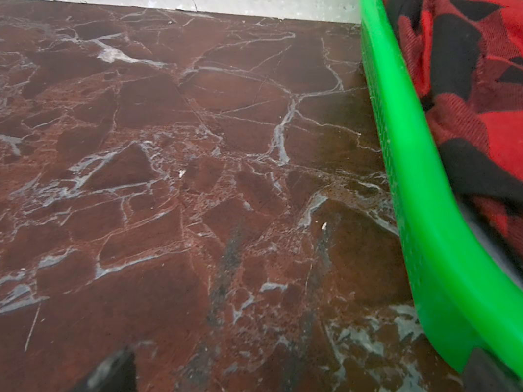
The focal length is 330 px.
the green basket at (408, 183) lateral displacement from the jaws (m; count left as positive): -0.035
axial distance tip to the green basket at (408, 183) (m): 0.025
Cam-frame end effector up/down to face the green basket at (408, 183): up
